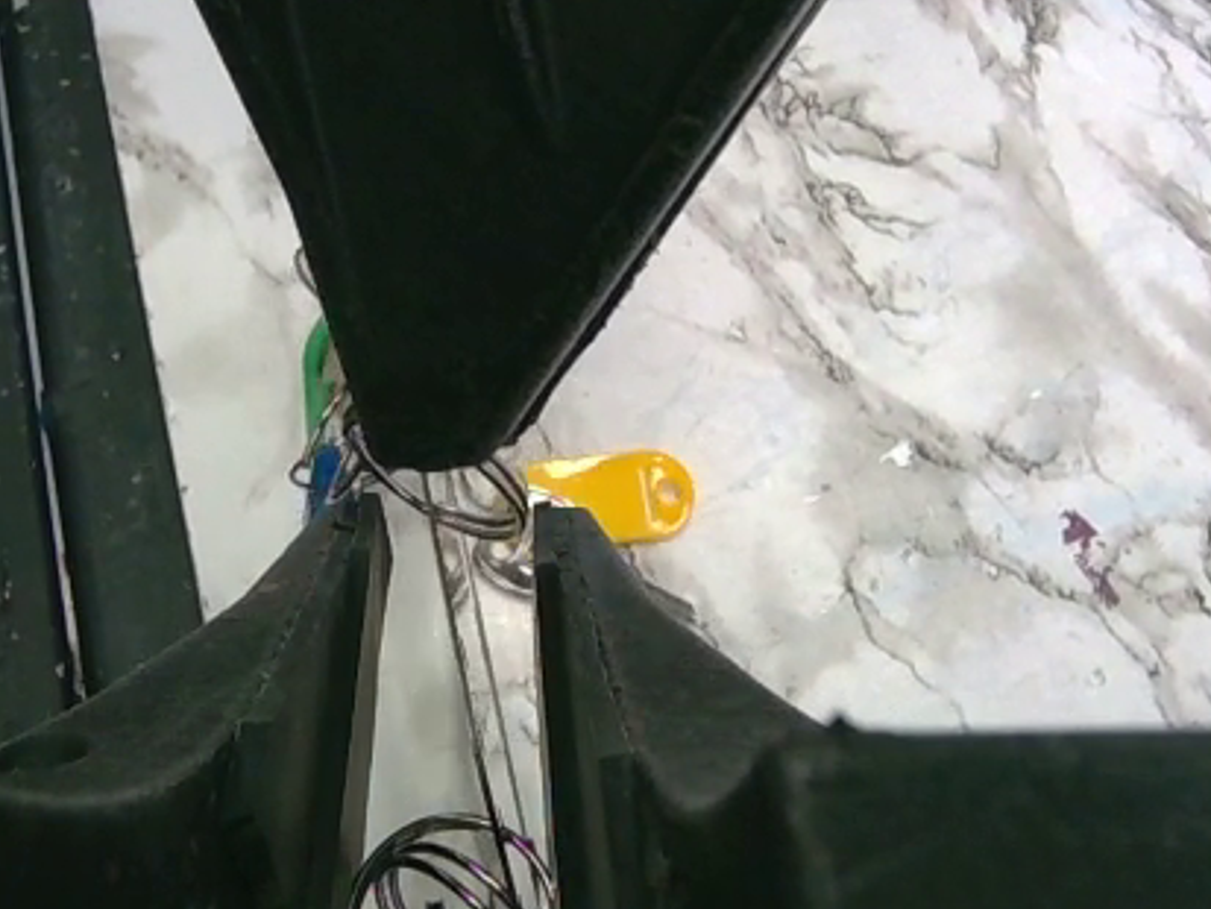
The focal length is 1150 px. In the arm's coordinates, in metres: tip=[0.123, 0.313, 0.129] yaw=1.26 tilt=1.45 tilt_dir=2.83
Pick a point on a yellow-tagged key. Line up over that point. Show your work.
Yellow-tagged key: pixel (637, 494)
Going straight down, the gripper lands at: (468, 537)
Offset right in the picture ≈ 0.041 m
Offset up in the picture ≈ 0.065 m
Picture right, in the arm's axes = (cos(yaw), sin(yaw)) = (cos(1.26), sin(1.26)) = (0.306, 0.952)
Picture up, in the arm's axes = (-sin(yaw), cos(yaw)) = (-0.952, 0.306)
Move = offset right * picture right + offset up * picture up = 0.041 * (0.306, 0.952) + 0.065 * (-0.952, 0.306) = (-0.049, 0.059) m
Goal = tip + move = (0.123, 0.313) + (-0.049, 0.059) = (0.074, 0.372) m
Length of the move = sqrt((-0.049)^2 + 0.059^2) = 0.077 m
Lined up already (within 0.02 m)? 0.077 >= 0.02, so no
